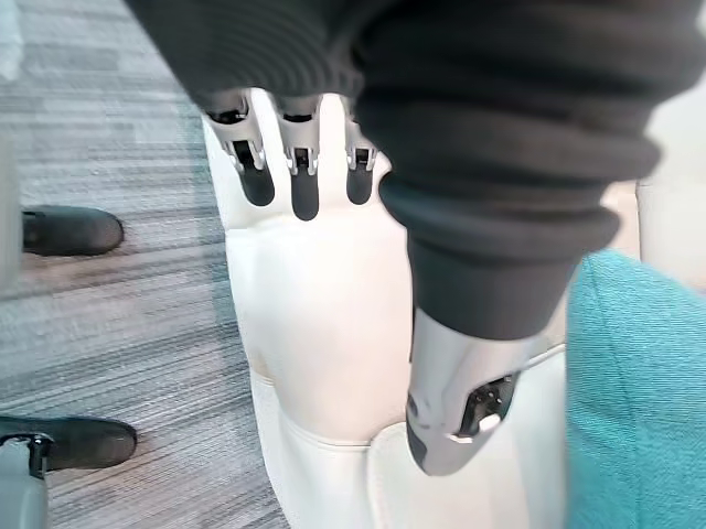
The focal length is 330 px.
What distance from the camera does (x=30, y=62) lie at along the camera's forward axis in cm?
45.8

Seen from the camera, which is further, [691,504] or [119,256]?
[119,256]

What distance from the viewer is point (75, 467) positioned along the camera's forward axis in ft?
1.526

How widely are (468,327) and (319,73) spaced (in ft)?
0.181

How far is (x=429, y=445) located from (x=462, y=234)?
56mm

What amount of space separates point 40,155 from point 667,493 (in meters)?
0.745

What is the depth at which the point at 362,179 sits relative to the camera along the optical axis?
0.537 feet

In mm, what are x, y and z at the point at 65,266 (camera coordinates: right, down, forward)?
(-426, -12, 481)

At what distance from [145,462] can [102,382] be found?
5.53 inches

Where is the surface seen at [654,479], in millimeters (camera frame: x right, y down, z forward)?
(174, 121, 192)

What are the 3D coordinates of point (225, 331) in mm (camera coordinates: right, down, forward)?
(-232, 98, 574)

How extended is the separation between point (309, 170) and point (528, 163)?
0.433 feet

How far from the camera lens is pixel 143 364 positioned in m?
0.522

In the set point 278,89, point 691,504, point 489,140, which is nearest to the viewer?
point 489,140

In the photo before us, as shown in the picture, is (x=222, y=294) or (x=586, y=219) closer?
(x=586, y=219)

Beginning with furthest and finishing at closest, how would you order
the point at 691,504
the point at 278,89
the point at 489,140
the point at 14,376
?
the point at 14,376, the point at 691,504, the point at 278,89, the point at 489,140

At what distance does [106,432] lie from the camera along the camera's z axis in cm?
47.8

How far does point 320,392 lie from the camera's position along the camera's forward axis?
29.6 cm

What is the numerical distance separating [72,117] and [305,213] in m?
0.516

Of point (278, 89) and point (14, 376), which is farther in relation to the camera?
point (14, 376)

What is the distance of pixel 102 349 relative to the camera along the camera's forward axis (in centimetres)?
50.0

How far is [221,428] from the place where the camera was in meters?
0.568

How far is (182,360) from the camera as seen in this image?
0.545 m
